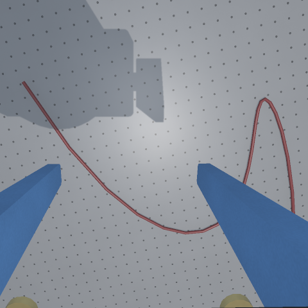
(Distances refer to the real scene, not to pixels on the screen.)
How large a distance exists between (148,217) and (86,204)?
0.228 ft

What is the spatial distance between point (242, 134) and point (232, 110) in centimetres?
2.7

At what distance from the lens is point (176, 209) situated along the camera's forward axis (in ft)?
0.946

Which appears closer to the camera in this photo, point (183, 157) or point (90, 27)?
point (90, 27)

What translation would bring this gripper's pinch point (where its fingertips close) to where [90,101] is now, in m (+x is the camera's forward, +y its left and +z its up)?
(0.097, 0.048, 0.062)

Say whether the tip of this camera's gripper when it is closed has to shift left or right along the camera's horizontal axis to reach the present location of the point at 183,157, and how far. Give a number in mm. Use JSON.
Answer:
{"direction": "right", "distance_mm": 45}

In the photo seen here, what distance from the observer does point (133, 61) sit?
0.245m

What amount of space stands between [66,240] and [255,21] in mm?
292

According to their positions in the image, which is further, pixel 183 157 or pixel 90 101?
pixel 183 157

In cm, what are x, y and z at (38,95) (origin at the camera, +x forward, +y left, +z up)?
(24.4, 11.2, 5.7)

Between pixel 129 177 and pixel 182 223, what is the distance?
80 millimetres

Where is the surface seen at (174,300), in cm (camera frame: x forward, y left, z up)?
(31.9, -2.5, -17.8)

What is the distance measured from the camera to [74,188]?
0.891 ft

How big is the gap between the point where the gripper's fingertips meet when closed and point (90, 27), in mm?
156

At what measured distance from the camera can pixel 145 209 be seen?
0.935ft

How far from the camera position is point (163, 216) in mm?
289

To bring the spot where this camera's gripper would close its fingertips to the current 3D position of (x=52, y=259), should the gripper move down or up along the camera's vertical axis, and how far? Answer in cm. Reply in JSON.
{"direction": "down", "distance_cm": 10.9}

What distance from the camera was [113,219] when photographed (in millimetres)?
285

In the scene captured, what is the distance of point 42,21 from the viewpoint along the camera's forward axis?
22.9 cm

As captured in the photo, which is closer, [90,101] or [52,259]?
[90,101]

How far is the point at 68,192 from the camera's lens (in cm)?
27.2

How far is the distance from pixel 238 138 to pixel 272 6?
0.404 feet

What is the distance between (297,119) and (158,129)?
140mm

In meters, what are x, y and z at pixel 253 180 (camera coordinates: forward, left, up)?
(0.288, -0.106, -0.028)

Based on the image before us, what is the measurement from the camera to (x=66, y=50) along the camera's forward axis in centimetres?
23.7
